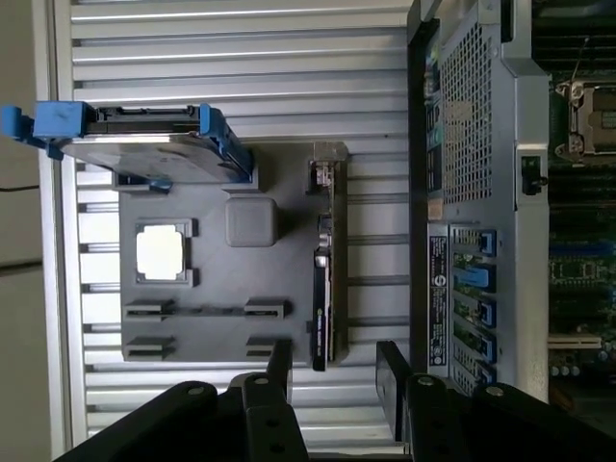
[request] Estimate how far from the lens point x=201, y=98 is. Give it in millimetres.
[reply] About 365 mm.
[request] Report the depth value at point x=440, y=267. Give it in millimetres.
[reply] About 344 mm.
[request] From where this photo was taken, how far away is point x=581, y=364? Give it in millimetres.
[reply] About 335 mm.
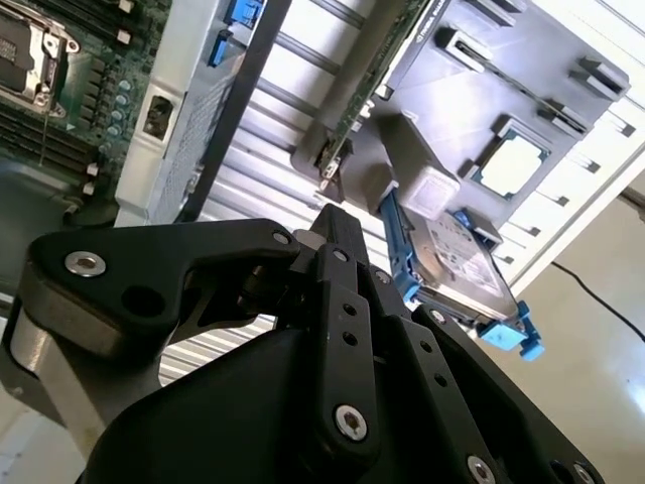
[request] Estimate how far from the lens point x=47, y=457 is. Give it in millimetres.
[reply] About 1101 mm.
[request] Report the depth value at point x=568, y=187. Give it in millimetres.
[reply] About 385 mm.
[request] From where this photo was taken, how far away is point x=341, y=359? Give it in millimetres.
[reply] About 73 mm.
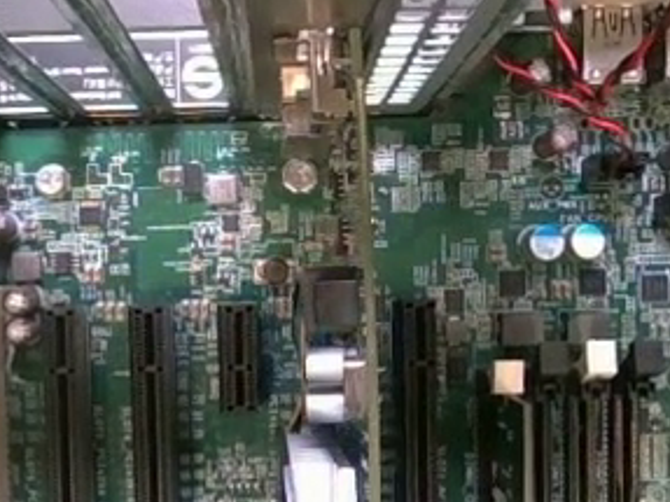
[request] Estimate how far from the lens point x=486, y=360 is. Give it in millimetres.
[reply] About 218 mm.
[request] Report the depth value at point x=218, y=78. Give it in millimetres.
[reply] About 180 mm.
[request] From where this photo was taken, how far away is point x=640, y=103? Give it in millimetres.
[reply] About 219 mm.
